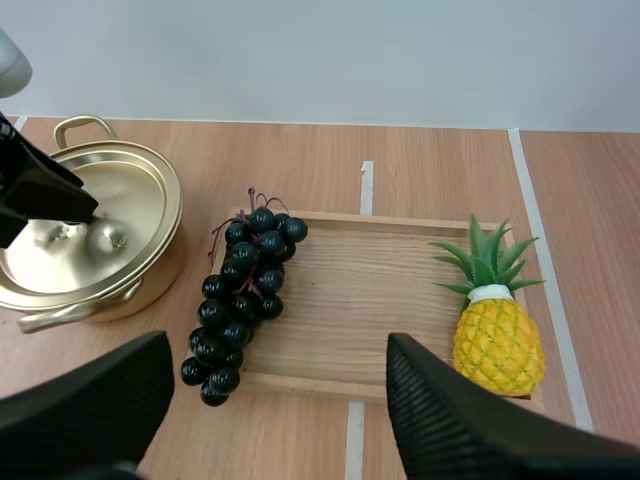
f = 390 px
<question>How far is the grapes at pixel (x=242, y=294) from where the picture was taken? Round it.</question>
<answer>Estimated at 30 centimetres.</answer>
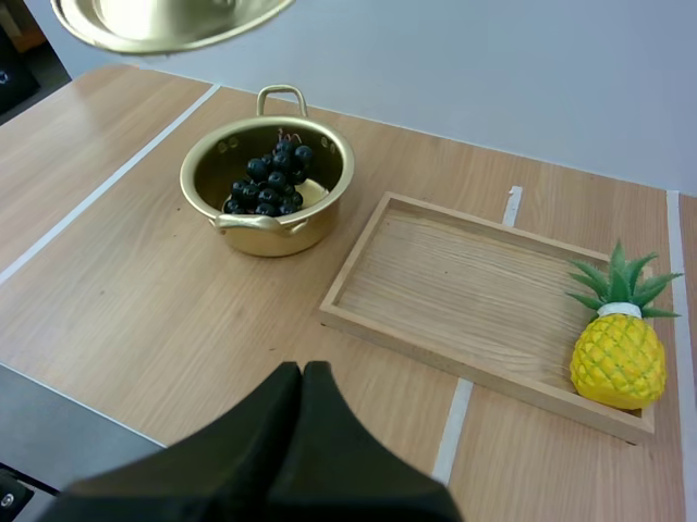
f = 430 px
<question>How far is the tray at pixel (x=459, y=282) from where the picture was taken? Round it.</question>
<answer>Estimated at 39 centimetres.</answer>
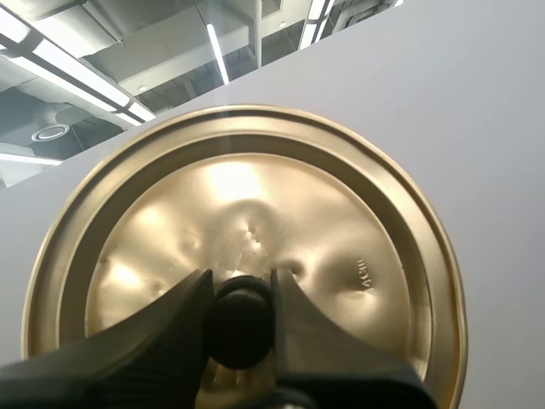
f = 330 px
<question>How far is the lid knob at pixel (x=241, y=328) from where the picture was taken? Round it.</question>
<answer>Estimated at 11 centimetres.</answer>
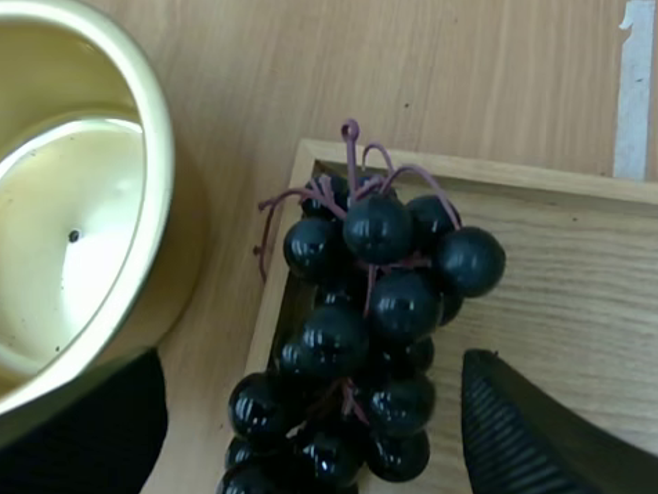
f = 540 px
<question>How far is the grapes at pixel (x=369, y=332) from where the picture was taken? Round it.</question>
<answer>Estimated at 15 centimetres.</answer>
